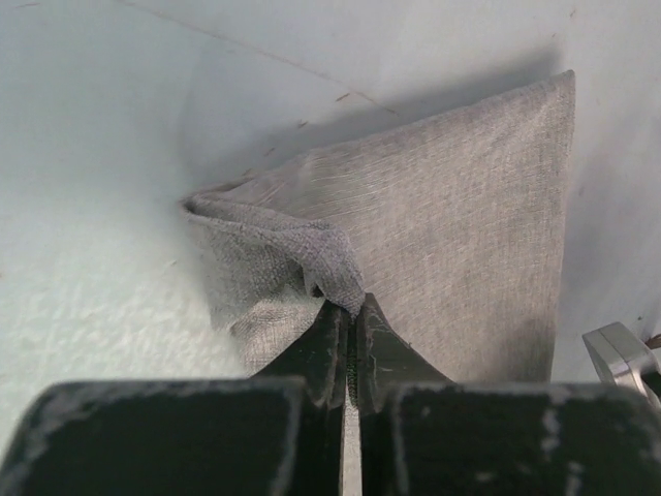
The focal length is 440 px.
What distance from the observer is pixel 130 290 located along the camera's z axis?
158 mm

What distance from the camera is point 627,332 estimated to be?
9.38 inches

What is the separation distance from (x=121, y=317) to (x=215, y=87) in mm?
86

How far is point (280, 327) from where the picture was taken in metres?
0.18

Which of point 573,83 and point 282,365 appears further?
point 573,83

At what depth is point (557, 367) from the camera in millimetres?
337

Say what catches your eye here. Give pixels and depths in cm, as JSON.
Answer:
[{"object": "napkin", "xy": [458, 207], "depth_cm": 21.1}]

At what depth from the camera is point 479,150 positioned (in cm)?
19.8

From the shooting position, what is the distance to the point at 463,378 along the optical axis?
0.859ft

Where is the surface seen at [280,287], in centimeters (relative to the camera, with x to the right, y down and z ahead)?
(-1.7, 1.4, 15.5)

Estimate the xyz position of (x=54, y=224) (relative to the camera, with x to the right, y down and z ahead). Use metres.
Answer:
(-0.083, -0.007, 0.140)

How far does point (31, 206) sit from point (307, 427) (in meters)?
0.13

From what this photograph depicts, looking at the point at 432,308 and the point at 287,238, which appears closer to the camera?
the point at 287,238

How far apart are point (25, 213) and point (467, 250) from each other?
18.5 cm

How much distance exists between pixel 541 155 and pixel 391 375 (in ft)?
0.59

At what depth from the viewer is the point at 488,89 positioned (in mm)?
198

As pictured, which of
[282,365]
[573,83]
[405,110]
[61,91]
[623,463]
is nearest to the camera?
[623,463]

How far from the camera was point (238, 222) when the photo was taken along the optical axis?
143 millimetres
